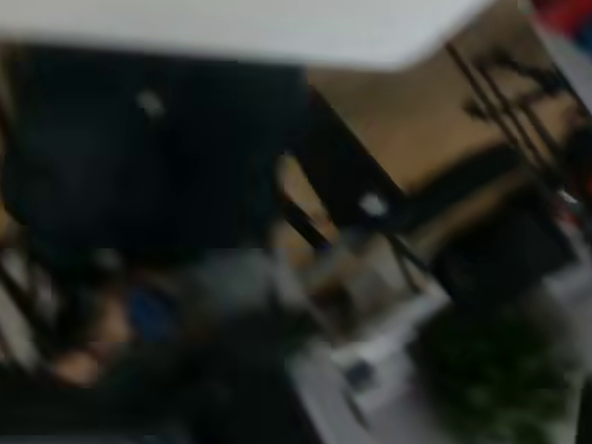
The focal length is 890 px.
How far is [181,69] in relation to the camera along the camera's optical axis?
1.25 m

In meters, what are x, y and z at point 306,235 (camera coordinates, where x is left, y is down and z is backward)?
(-0.019, 0.025, -1.583)

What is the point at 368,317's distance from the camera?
11.713 feet

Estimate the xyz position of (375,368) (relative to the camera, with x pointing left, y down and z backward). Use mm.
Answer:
(-213, 394, -2381)

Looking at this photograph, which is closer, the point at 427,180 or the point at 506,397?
the point at 427,180

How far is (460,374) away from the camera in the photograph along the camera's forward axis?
12.289ft

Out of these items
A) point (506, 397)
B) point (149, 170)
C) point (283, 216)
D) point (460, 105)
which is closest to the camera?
point (149, 170)

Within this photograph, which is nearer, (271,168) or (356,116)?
(271,168)

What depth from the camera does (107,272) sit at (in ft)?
4.22

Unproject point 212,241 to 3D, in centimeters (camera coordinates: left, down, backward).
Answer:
(12.4, 2.9, -133.5)

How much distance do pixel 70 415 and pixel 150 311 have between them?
67.9 cm

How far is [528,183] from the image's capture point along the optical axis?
2.59 m

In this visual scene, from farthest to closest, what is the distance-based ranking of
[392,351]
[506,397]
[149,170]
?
[506,397] → [392,351] → [149,170]

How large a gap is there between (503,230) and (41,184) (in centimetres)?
173.2

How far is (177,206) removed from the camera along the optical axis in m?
1.27

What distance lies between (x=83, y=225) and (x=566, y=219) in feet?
5.80

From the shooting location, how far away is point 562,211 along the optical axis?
257.0 cm

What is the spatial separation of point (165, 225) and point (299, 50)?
75.0 cm

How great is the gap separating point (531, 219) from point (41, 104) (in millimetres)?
1749

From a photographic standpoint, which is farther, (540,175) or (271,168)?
(540,175)

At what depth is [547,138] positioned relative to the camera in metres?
2.77

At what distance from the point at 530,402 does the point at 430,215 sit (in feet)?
5.15

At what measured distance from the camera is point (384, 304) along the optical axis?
354.4 centimetres
